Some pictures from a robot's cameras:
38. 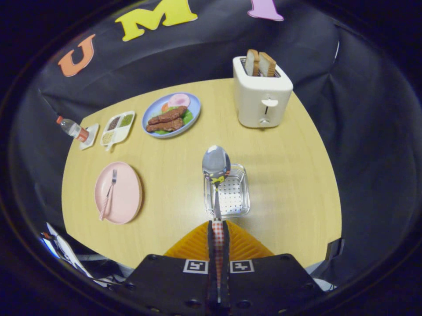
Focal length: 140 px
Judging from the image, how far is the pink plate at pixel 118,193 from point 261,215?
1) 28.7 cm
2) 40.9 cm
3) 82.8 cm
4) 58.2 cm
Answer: 2
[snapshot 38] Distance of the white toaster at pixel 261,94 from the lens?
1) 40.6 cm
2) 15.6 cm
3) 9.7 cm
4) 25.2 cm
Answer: 4
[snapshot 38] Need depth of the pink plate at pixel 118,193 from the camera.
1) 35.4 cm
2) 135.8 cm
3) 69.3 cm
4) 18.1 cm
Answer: 1
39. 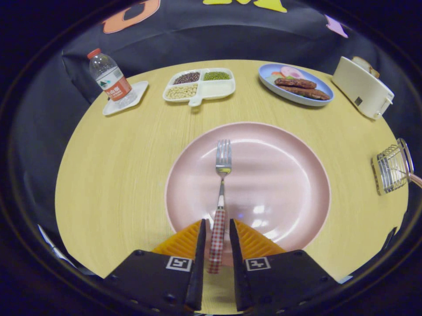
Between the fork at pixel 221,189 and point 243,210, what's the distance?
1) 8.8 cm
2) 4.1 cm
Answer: 2
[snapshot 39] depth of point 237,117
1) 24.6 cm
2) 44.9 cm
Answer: 1
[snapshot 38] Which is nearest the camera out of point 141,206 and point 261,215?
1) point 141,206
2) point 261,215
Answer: 2
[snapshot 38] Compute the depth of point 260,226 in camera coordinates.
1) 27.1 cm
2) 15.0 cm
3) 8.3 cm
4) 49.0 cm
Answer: 1
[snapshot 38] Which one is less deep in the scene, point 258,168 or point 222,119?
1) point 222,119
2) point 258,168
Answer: 2
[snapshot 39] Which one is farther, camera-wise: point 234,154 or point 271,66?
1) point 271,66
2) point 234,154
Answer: 1
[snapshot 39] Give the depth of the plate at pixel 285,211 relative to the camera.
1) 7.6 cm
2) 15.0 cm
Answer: 2
